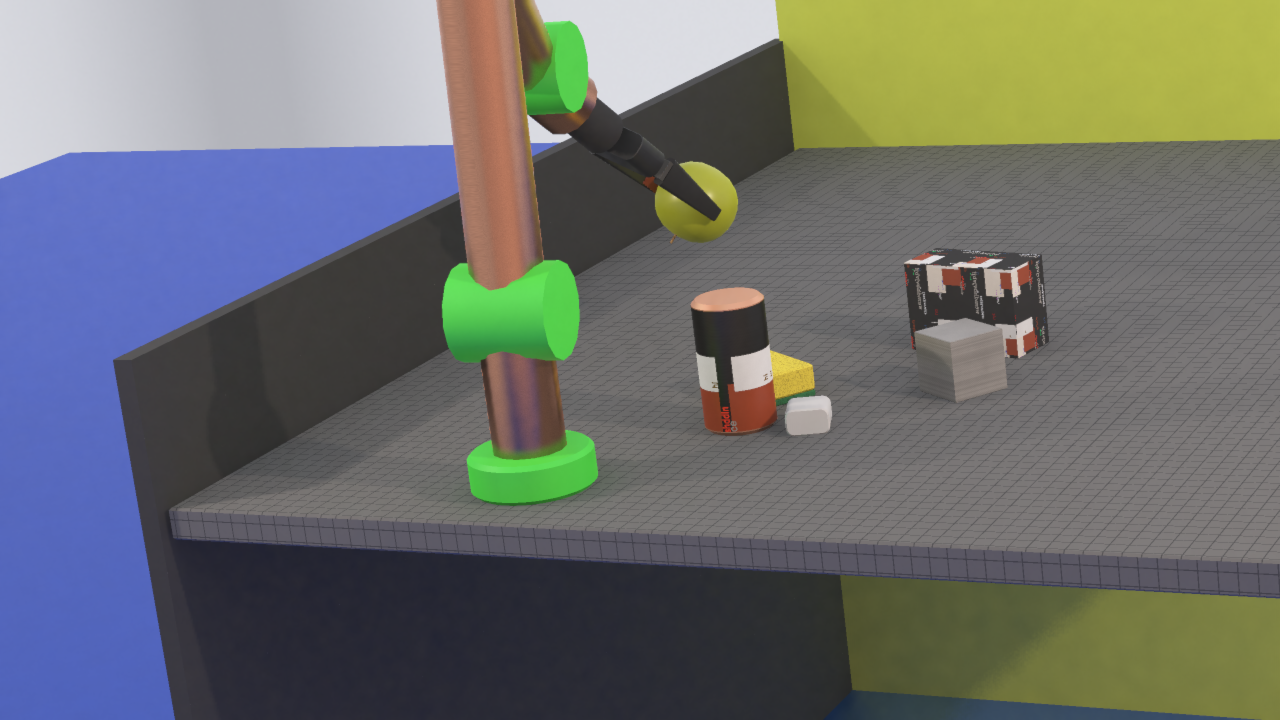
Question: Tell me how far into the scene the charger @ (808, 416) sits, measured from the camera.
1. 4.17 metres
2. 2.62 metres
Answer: 2.

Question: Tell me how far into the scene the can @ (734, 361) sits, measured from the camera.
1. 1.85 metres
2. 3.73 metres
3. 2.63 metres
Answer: 3.

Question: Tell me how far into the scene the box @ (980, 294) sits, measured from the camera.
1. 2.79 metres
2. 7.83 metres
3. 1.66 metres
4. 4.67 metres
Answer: 1.

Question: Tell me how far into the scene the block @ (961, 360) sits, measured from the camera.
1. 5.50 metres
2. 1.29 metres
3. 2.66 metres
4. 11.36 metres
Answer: 3.

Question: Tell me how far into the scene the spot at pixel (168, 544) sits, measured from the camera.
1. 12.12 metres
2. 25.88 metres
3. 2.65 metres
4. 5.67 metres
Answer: 3.

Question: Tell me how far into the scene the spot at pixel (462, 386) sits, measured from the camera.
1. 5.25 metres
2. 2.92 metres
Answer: 2.

